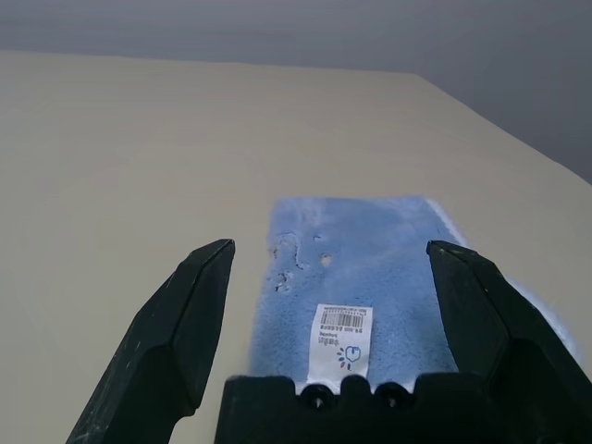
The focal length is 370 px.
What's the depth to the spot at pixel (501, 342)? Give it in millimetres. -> 77 millimetres
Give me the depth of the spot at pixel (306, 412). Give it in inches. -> 2.4 inches
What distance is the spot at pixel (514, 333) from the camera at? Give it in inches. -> 3.0 inches
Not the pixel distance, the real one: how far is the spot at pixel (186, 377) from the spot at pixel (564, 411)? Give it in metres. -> 0.075 metres
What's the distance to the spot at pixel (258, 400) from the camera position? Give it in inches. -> 2.5 inches
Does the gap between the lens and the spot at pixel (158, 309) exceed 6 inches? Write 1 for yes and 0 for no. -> 0
